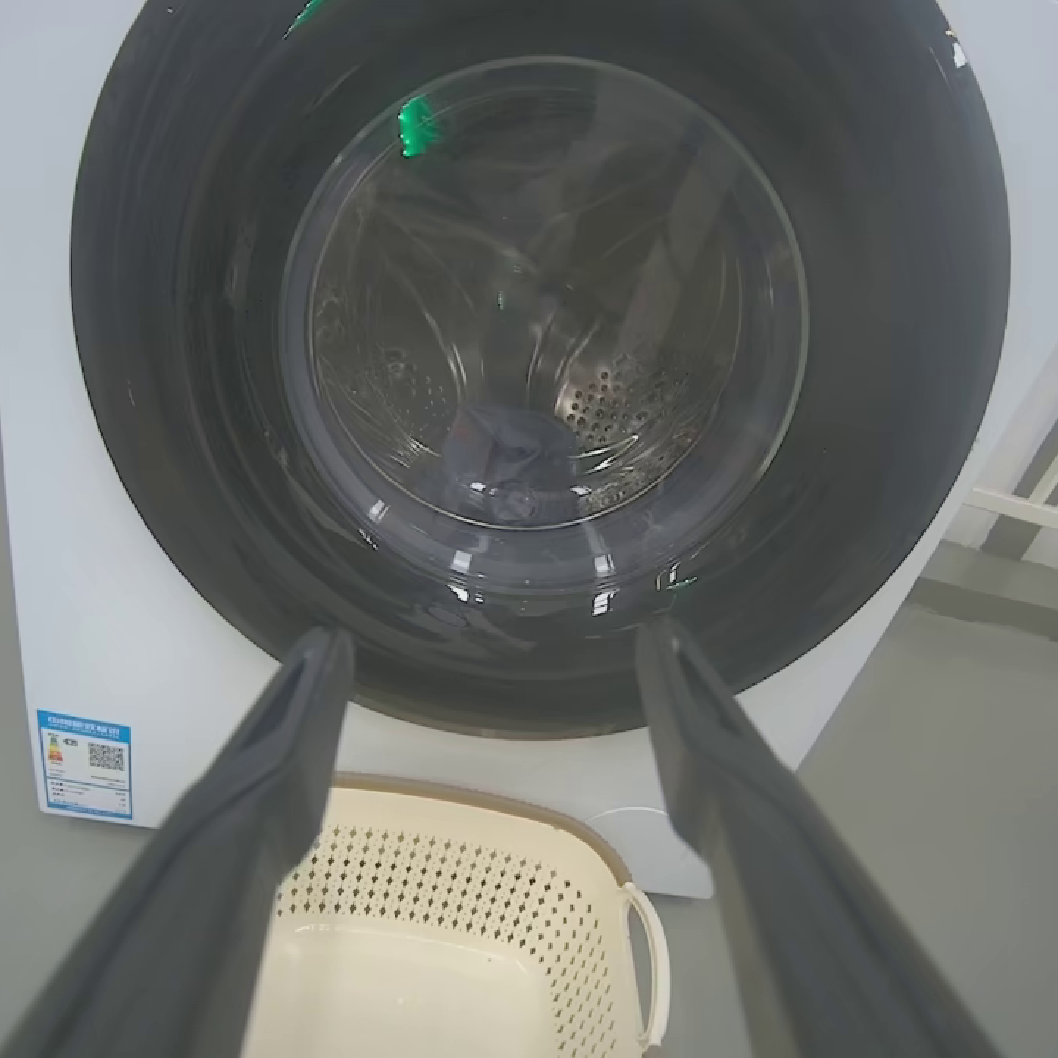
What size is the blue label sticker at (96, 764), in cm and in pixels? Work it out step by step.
Actual size ~ 6.8 cm
Edge pixels: (41, 764), (131, 764)
Apparent size = 131 - 41 = 90 px
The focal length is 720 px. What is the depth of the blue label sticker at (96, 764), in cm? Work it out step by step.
Depth = focal length * actual size / apparent size = 720 * 6.8 / 90 = 54.4 cm
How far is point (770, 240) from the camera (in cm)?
37.9
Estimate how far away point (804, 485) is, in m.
0.41
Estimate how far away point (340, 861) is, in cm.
53.1
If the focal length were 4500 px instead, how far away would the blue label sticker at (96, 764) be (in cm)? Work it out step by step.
Depth = focal length * actual size / apparent size = 4500 * 6.8 / 90 = 340.0 cm
